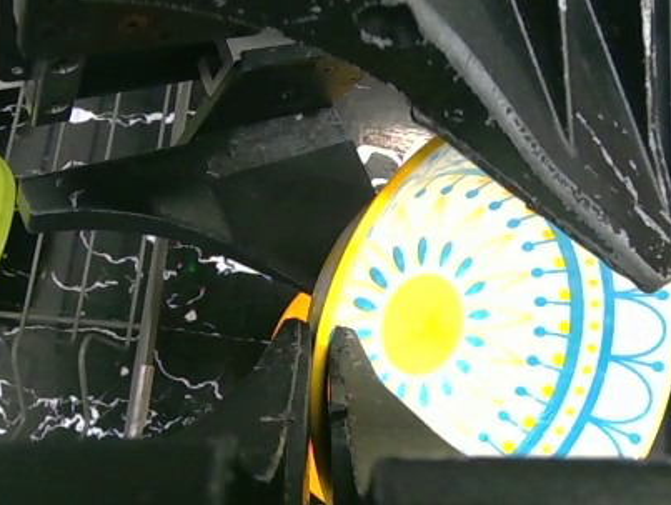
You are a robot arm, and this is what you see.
how far is the surface at 531,367 from the surface at 134,357 in real life
a) 10.2 in
b) 18.3 in
Answer: a) 10.2 in
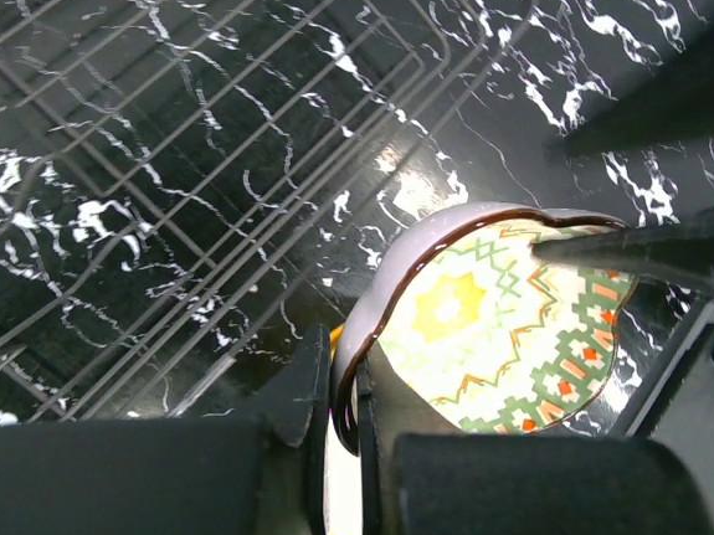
how far is the surface at 204,119 from the surface at 27,103 in real life
a) 1.4 in
b) 2.7 in
c) 3.8 in
d) 1.9 in
Answer: c) 3.8 in
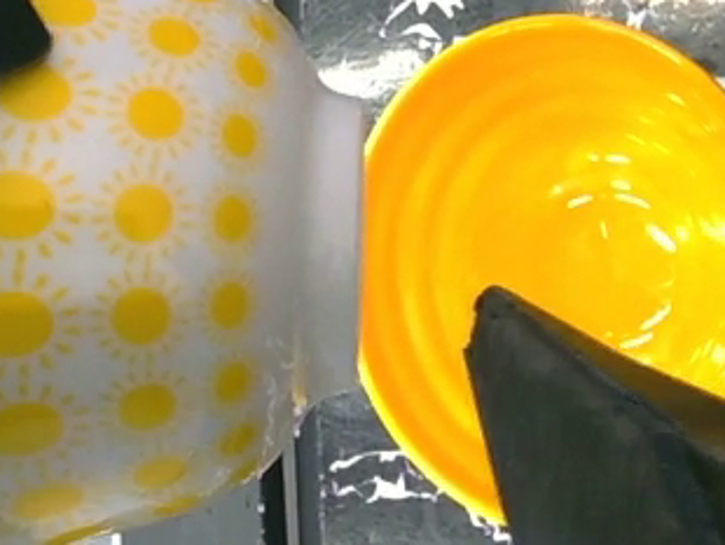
how far is the surface at 333,129 from the surface at 457,513 in real life
a) 19.6 in
b) 4.3 in
c) 42.2 in
d) 9.1 in
Answer: d) 9.1 in
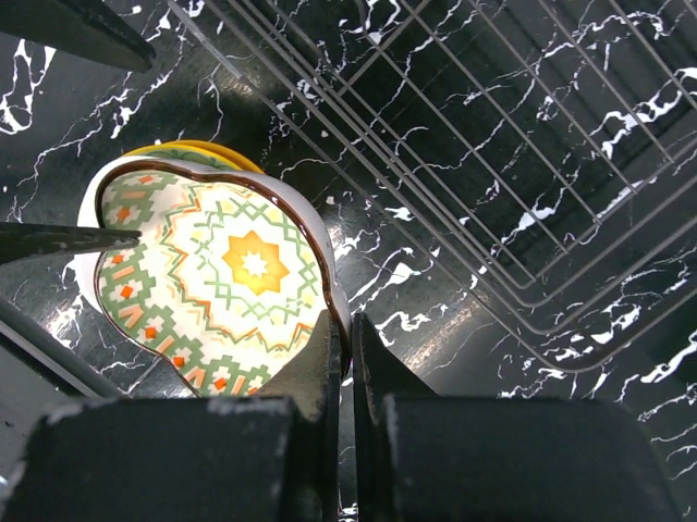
how far is the surface at 390,258 from the surface at 646,129 in real life
a) 2.5 in
b) 4.5 in
c) 8.1 in
d) 14.6 in
Answer: c) 8.1 in
